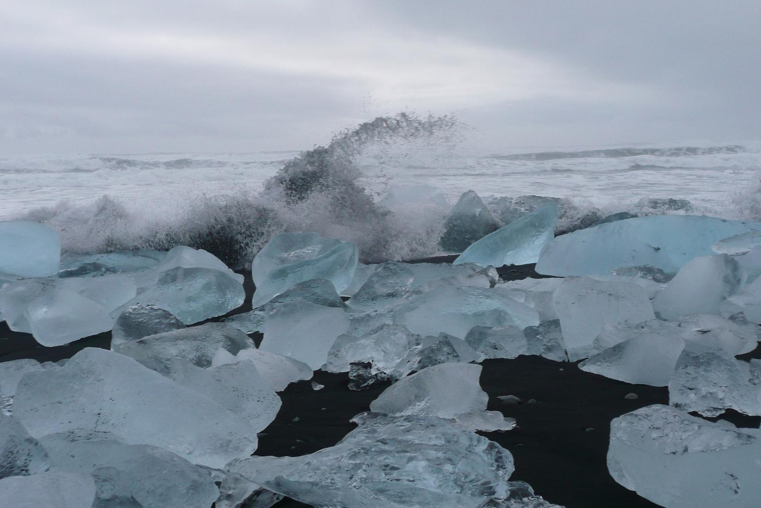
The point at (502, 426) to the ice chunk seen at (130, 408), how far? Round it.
1.2 m
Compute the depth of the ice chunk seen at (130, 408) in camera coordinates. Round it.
2.8 m
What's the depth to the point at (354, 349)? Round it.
3.5 m
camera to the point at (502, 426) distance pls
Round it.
2.9 m
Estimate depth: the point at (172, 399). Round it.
2.8 m
